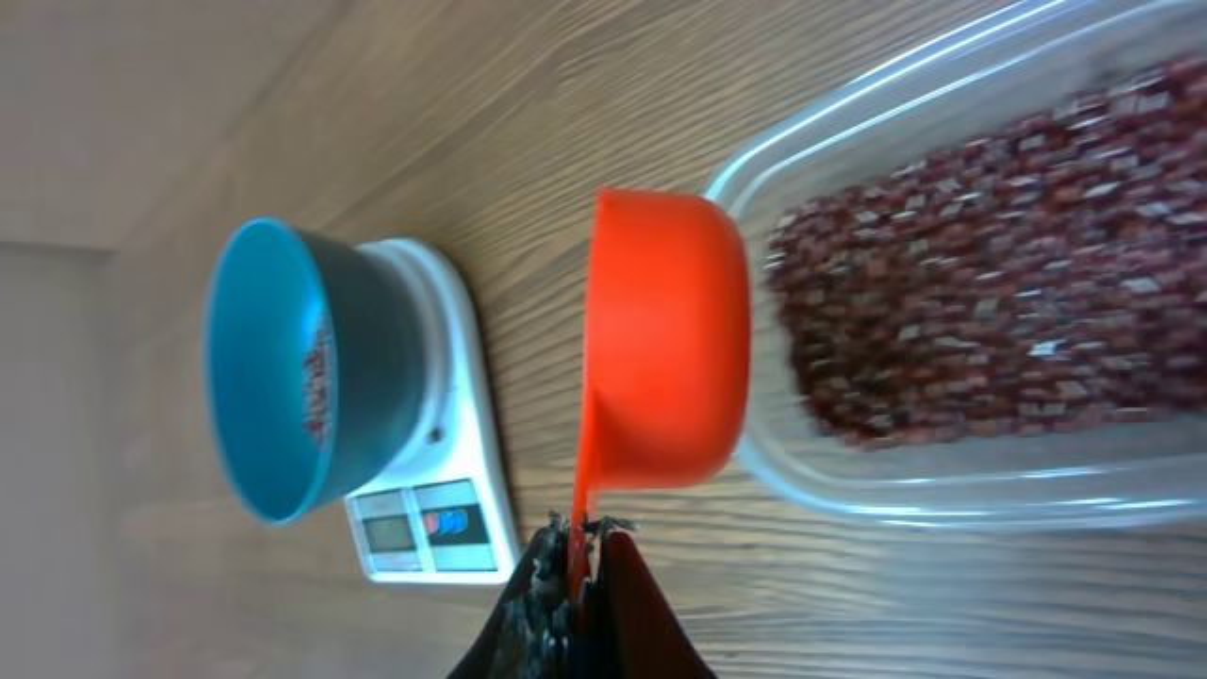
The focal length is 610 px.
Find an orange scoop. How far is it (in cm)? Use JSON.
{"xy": [668, 283], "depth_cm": 10.3}
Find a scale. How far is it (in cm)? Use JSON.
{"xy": [429, 512], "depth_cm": 37.8}
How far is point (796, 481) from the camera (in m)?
0.177
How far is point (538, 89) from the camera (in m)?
0.342
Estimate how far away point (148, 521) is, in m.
0.813
